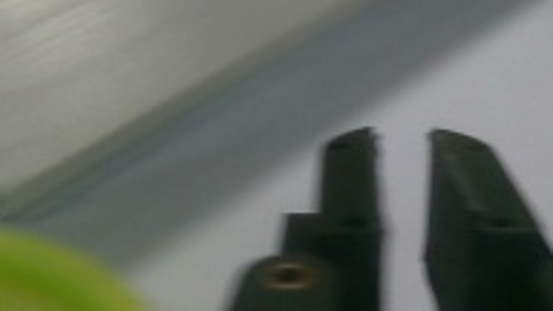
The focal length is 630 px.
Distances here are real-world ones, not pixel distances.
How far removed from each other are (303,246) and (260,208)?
0.123m

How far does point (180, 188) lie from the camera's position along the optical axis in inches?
8.39

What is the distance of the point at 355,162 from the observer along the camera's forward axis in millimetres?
100

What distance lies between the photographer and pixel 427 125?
22.6 centimetres

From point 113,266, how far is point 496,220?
0.468 ft

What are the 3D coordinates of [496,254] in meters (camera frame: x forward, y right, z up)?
(0.076, 0.028, -0.013)

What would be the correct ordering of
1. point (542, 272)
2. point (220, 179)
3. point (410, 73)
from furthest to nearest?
1. point (410, 73)
2. point (220, 179)
3. point (542, 272)

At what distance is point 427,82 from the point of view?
0.786 ft

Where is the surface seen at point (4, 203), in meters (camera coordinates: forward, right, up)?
(0.200, -0.081, -0.015)

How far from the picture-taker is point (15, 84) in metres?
0.227

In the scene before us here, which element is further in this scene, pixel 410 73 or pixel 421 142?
pixel 410 73

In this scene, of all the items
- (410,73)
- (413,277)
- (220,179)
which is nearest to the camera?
(413,277)

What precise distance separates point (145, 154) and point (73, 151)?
0.081 feet

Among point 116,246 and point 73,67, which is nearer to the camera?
point 116,246

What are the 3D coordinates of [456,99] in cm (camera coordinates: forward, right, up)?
(23.3, 6.9, 2.1)

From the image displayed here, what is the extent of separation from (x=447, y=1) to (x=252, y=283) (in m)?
0.225

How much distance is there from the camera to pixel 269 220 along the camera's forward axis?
8.00 inches

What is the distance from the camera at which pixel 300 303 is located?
70 mm

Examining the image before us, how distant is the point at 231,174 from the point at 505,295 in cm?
14.6

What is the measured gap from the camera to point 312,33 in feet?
0.809

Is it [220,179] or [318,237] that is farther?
[220,179]

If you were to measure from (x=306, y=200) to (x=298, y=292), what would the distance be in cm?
13.5

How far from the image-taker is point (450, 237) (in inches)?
3.47
